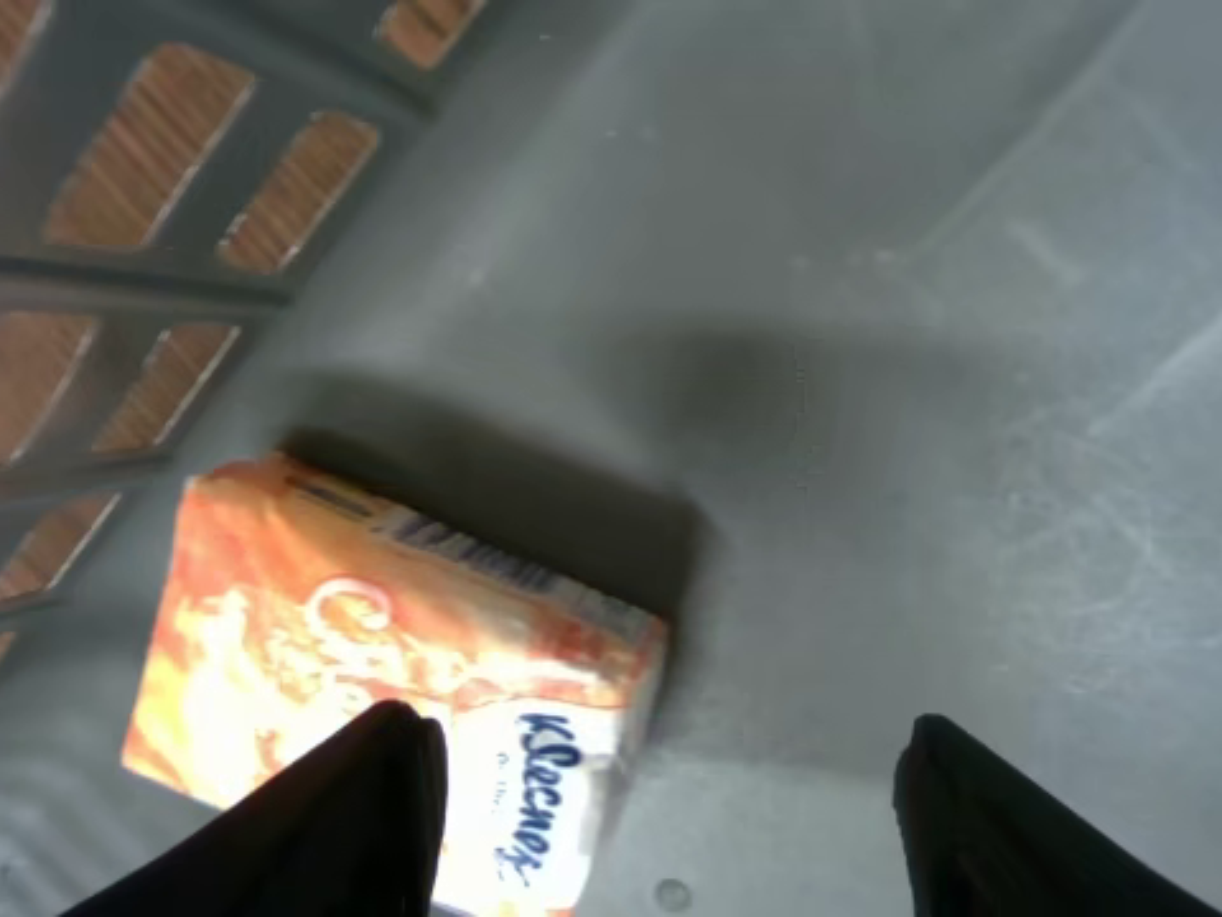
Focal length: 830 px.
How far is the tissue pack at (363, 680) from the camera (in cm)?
12.6
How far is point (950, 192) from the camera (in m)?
0.12
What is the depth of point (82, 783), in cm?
17.2
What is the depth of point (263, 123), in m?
0.10
